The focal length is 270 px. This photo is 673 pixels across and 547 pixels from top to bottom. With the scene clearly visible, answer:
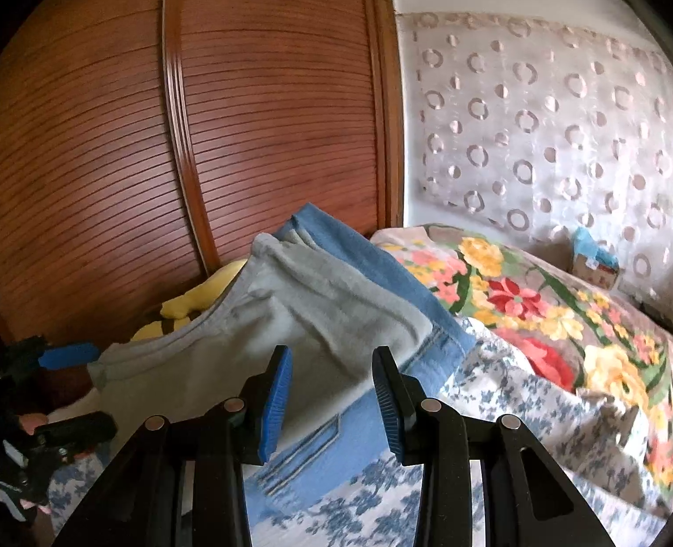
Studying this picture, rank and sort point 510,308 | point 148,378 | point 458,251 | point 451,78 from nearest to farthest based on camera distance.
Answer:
point 148,378 → point 510,308 → point 458,251 → point 451,78

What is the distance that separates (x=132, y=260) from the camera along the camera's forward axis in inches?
21.22

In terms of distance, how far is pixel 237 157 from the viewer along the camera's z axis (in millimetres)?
617

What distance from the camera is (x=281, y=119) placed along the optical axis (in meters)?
0.65

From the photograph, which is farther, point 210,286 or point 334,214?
point 334,214

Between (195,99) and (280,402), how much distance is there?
2.222 feet

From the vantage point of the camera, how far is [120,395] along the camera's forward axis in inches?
5.40

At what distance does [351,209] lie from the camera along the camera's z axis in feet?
3.11

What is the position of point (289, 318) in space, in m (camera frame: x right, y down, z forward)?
(-0.032, 0.030, 0.182)

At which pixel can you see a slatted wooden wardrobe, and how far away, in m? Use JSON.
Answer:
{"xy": [268, 131], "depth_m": 0.643}

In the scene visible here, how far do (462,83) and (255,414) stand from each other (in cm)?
186.6

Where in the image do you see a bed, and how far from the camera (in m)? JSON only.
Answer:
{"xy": [521, 390], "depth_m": 0.399}

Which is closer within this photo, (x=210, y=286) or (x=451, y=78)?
(x=210, y=286)

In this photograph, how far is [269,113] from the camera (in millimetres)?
624

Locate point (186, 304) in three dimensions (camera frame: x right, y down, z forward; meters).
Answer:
(-0.285, 0.056, 0.465)

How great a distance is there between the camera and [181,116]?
1.588 ft

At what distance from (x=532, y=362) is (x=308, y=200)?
0.76 metres

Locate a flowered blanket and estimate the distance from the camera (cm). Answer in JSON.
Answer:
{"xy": [554, 321], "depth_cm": 59.9}

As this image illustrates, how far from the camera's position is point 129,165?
0.46 metres

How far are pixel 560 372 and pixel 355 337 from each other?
63.9 centimetres
